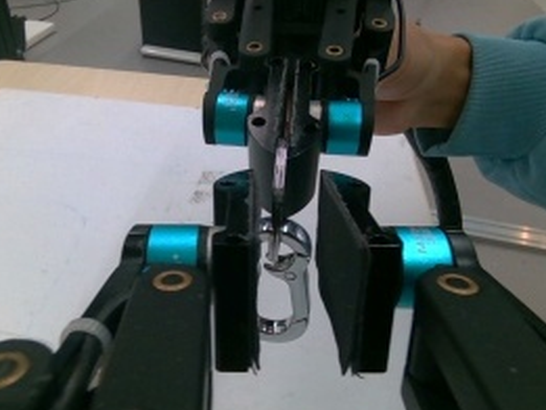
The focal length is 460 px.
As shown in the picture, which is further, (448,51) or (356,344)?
(448,51)

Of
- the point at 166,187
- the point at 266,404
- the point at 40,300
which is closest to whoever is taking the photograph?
the point at 266,404

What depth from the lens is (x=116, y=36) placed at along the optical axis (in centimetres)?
219.2

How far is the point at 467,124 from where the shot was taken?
254 millimetres

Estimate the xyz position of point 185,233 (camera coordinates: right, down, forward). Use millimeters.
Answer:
(-17, 5, 88)

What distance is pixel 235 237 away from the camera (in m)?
0.081

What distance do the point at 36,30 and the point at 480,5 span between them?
2.589m

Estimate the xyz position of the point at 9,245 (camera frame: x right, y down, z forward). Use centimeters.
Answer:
(-21.3, 3.3, 35.3)

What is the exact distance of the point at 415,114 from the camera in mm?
250

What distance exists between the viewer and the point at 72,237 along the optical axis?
1.207 ft

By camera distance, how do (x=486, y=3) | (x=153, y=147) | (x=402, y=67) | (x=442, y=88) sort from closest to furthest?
(x=402, y=67)
(x=442, y=88)
(x=153, y=147)
(x=486, y=3)

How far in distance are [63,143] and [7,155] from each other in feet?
0.183

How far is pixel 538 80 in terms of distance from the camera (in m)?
0.249

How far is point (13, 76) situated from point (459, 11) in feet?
9.037

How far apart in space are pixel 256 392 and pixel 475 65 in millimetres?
229

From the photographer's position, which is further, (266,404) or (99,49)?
(99,49)

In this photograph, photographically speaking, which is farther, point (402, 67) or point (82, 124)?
point (82, 124)

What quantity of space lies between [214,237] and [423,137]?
222 mm

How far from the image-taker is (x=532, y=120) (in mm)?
257

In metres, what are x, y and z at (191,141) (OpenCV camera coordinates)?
(-0.089, -0.070, 0.489)

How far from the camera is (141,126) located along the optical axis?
0.501 meters

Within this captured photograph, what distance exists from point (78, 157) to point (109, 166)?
0.122 feet

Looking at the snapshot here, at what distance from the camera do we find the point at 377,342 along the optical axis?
8.5cm
